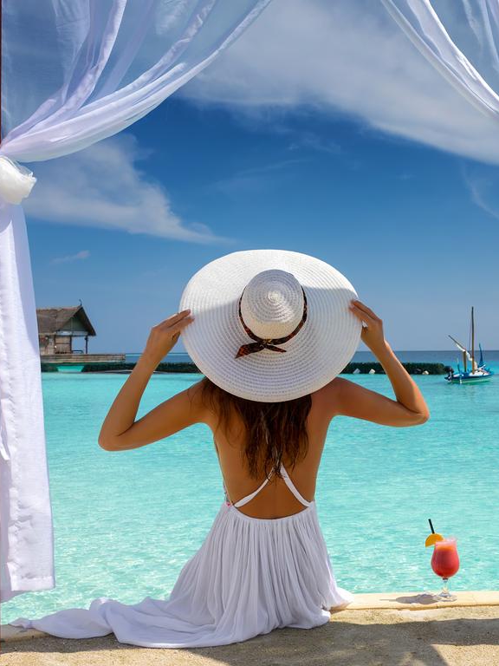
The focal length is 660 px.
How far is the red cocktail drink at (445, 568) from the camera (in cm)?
247.7
